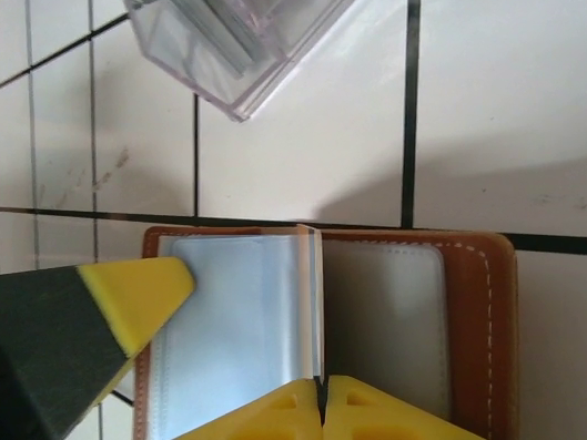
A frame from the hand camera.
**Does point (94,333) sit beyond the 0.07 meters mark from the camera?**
yes

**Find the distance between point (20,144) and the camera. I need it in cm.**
Point (20,144) sits about 34.3 centimeters away.

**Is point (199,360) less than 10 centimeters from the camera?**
no

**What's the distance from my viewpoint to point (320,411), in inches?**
Depth: 2.9 inches.

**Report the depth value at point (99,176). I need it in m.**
Around 0.252 meters.

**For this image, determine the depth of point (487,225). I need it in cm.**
Close to 10.5 centimeters.

